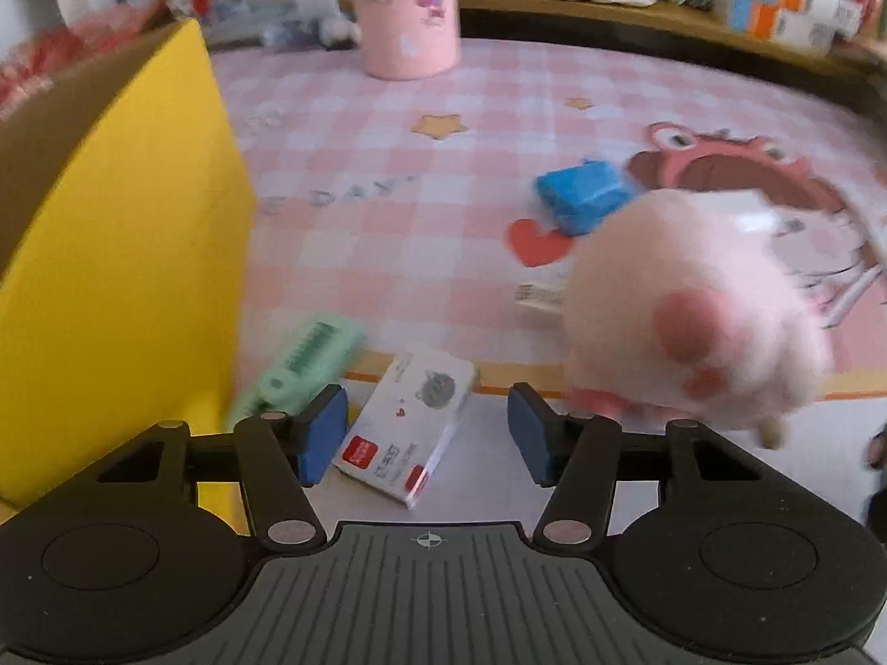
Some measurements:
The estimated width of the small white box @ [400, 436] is 3.1 cm.
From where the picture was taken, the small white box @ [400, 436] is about 15.4 cm away.
